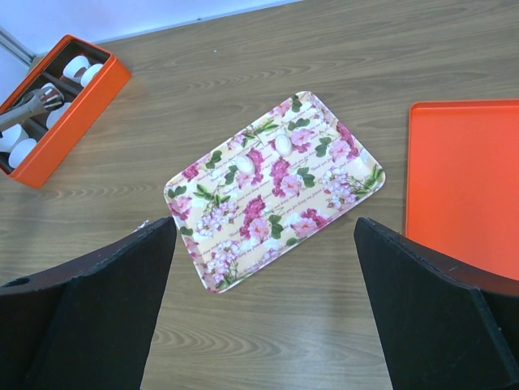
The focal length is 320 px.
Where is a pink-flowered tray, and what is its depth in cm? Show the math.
Location: (238, 221)
Opposite edges: (186, 244), (349, 133)
Apparent size = √((349 - 186)² + (244 - 133)²) = 197 px
Physical size ≈ 29.6 cm
Distance from the camera = focal length · physical size / apparent size = 320 · 29.6 / 197 = 48.1 cm
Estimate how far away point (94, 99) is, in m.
0.648
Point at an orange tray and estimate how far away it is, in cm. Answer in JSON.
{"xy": [464, 142], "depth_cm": 42.4}
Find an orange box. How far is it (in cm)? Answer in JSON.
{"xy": [89, 101], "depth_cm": 64.2}
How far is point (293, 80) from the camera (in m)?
0.553
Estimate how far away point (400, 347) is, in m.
0.104
